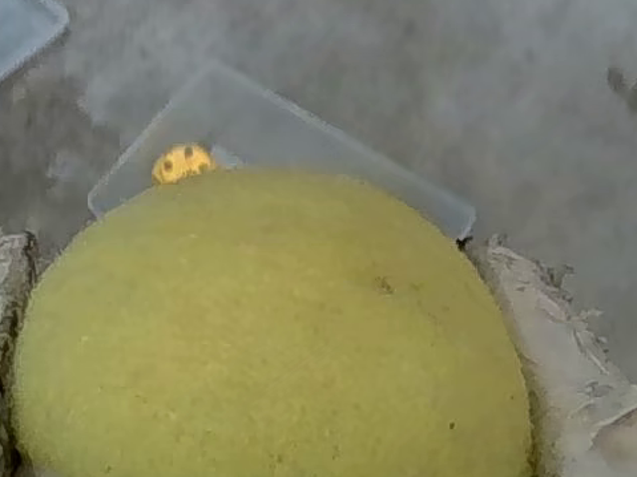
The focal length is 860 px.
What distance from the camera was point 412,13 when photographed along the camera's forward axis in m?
0.890

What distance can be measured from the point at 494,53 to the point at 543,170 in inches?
5.27

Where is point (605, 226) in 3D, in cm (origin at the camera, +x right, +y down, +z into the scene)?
(24.5, -0.8, 79.7)

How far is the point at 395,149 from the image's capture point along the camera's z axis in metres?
0.813

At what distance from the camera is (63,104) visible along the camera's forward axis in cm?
80.4

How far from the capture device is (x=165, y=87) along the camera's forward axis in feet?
2.704

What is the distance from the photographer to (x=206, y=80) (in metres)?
0.832

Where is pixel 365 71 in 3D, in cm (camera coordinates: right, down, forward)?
(4.0, -15.8, 85.2)

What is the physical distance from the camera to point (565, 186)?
0.813 m

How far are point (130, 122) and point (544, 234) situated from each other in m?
0.385

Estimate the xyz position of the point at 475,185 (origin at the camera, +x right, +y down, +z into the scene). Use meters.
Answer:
(0.135, -0.046, 0.803)

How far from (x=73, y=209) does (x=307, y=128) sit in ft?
0.714

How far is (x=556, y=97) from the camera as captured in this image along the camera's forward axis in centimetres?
85.7

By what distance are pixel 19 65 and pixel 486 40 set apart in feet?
1.490

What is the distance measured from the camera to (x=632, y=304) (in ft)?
2.506

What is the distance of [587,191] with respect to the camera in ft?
2.663

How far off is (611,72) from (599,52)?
0.082 ft
